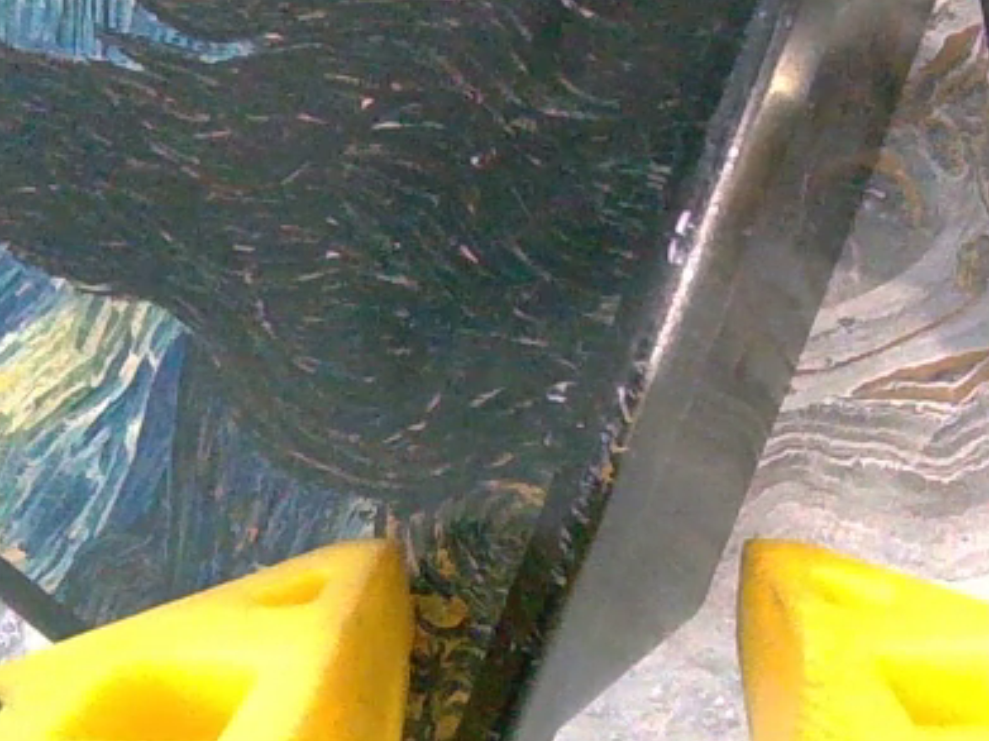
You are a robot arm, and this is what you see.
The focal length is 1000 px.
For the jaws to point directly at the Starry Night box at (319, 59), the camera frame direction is up.
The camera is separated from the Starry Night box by 4.0 in.
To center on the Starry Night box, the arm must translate left.
